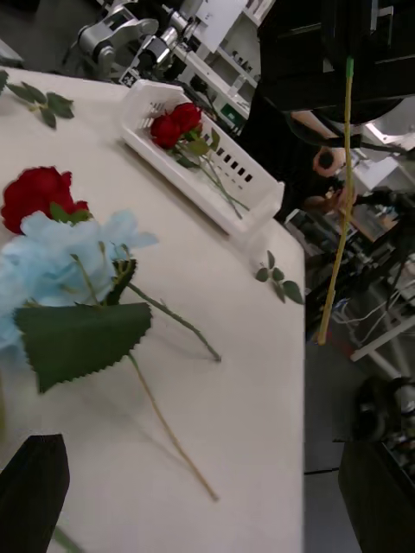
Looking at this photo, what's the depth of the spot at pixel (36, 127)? 20.5 inches
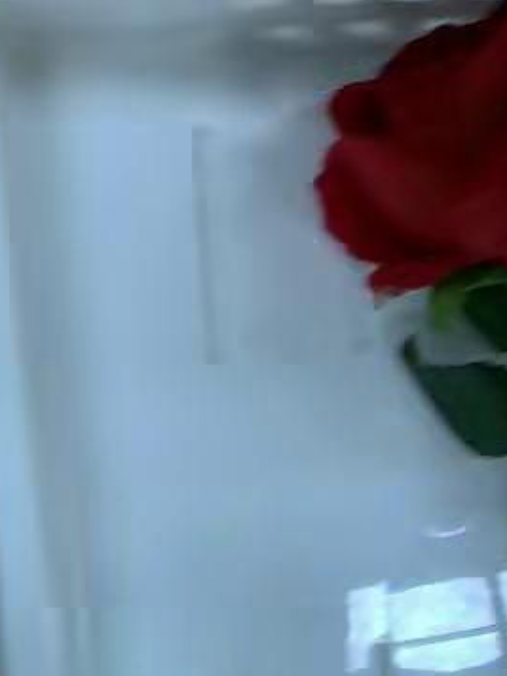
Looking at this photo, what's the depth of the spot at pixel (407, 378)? 9.8 inches
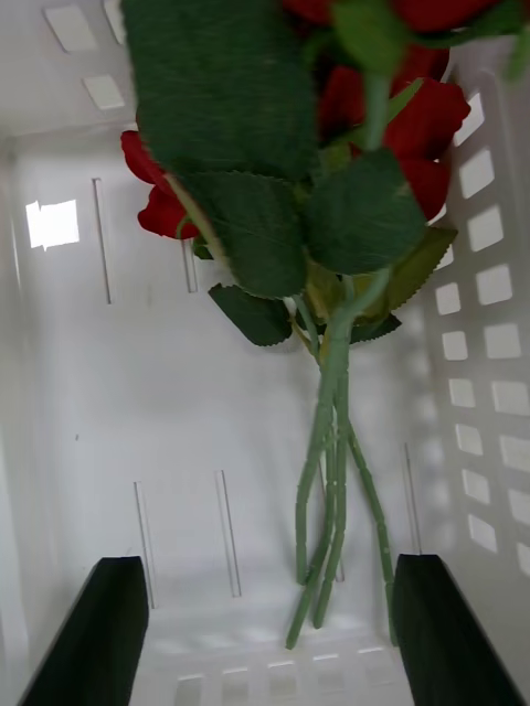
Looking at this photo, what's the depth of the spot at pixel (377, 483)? 9.7 inches
